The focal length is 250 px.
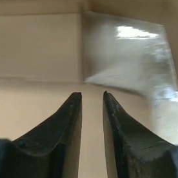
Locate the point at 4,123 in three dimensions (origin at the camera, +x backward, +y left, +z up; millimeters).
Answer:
(-238, 78, -31)

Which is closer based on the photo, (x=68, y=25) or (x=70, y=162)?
(x=70, y=162)

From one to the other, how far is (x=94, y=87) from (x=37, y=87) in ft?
0.17

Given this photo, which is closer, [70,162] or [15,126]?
[70,162]

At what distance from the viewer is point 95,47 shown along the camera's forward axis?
212 millimetres

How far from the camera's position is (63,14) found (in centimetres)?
21.3

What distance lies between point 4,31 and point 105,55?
9.5 cm

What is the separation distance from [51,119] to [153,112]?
12.2 centimetres

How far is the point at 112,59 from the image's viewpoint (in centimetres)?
21.0

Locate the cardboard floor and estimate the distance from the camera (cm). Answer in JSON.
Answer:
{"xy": [24, 106], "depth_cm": 23.1}

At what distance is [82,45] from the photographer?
0.21m

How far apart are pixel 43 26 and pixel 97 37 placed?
4.8cm

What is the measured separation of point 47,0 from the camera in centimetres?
19.4

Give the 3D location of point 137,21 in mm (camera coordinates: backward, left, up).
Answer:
(-203, -39, 55)

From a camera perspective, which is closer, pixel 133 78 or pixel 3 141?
pixel 3 141

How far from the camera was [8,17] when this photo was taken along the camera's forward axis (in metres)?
0.23

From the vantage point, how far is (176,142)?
206 mm

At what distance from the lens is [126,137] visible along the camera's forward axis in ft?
0.27
